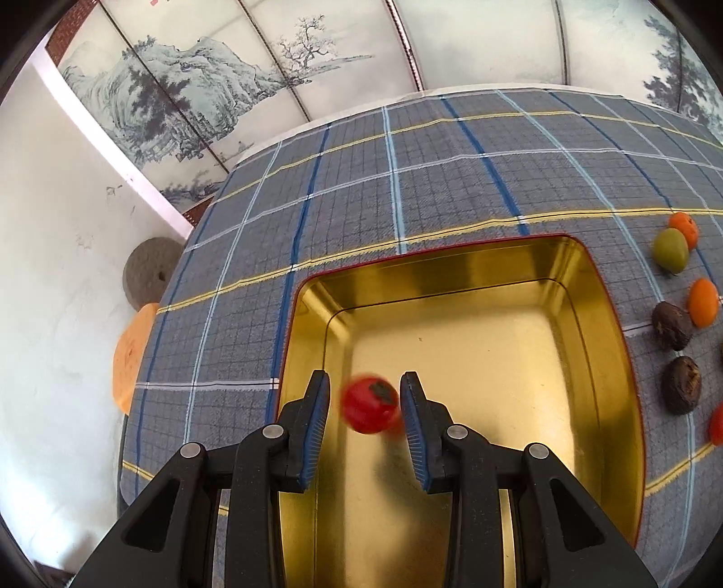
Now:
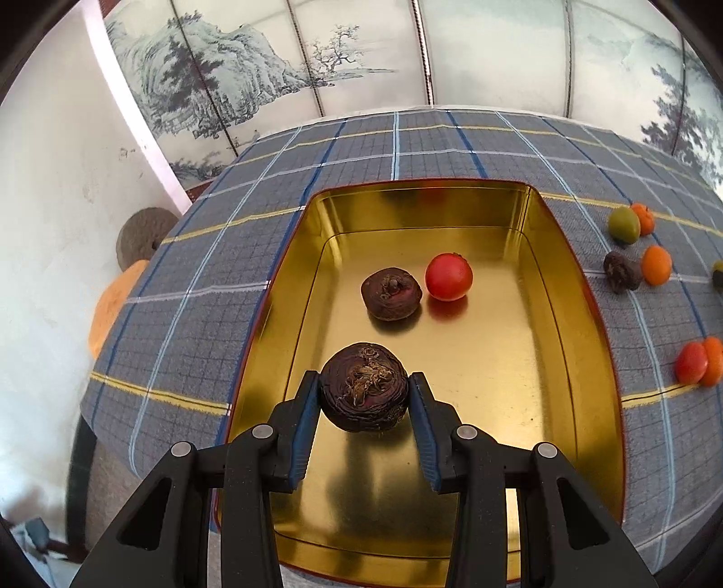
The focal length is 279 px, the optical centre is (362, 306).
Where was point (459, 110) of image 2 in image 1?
[455, 94]
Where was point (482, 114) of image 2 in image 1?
[481, 96]
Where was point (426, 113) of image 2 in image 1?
[419, 104]
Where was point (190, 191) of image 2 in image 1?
[187, 213]
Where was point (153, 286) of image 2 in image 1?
[158, 371]
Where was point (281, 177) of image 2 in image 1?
[266, 219]
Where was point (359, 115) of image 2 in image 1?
[343, 117]
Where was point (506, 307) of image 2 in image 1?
[544, 401]
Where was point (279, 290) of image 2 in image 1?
hidden
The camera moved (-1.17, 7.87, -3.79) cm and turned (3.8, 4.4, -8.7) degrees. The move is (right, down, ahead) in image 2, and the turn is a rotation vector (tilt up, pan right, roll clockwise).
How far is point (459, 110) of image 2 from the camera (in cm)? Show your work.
Same point in image 1: (455, 94)
Lens distortion: too large to triangulate
Depth by eye ~ 42.8 cm
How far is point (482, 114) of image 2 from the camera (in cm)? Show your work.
Same point in image 1: (481, 96)
Lens distortion: too large to triangulate
Depth by eye ~ 40.6 cm
